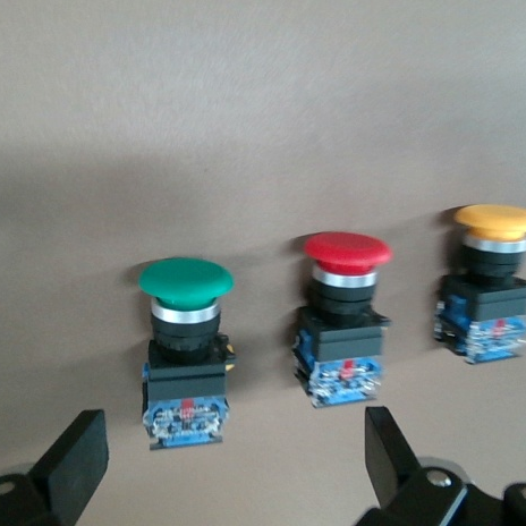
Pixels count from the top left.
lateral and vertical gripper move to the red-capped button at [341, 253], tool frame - Right by 4 cm and up by 6 cm
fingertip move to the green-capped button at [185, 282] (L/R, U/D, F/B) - Left by 2 cm, up by 5 cm and forward by 2 cm
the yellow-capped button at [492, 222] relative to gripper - Right by 12 cm, up by 7 cm and forward by 5 cm
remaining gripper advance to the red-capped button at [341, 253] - 3 cm
